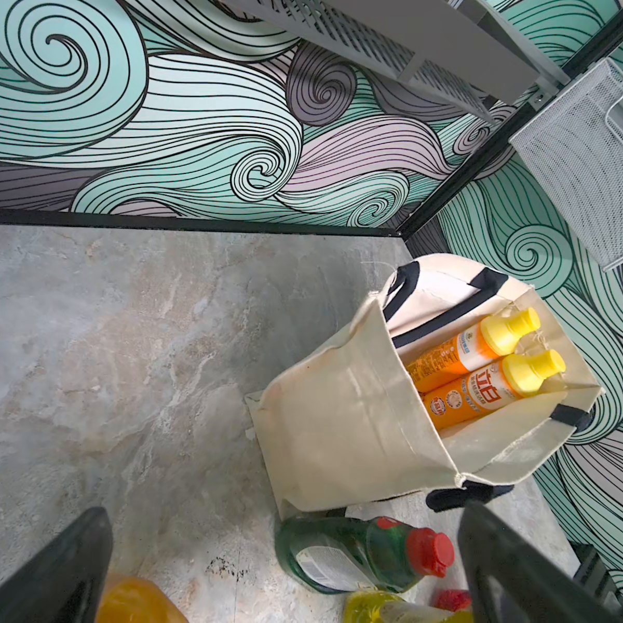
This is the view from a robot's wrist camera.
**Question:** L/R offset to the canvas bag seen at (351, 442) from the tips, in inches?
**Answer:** Right by 2.4 inches

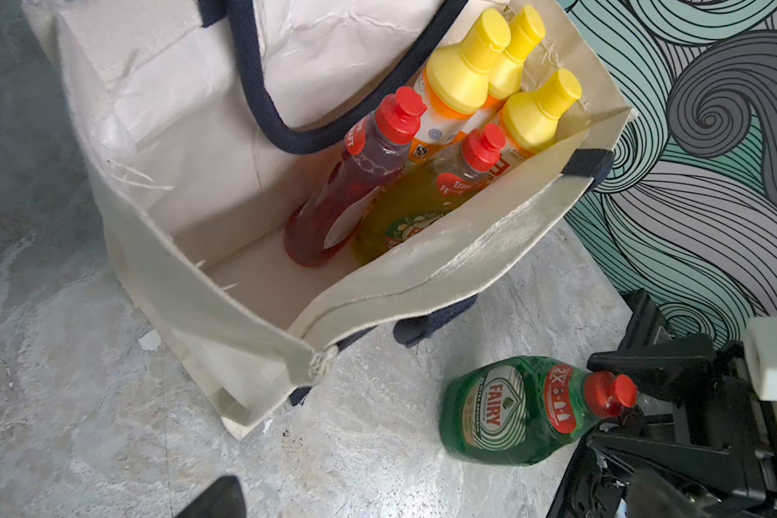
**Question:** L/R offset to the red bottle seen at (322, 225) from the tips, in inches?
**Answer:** Left by 3.8 inches

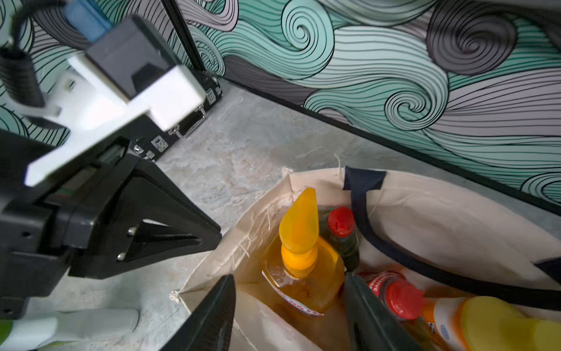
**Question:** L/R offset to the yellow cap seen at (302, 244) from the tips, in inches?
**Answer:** Right by 0.5 inches

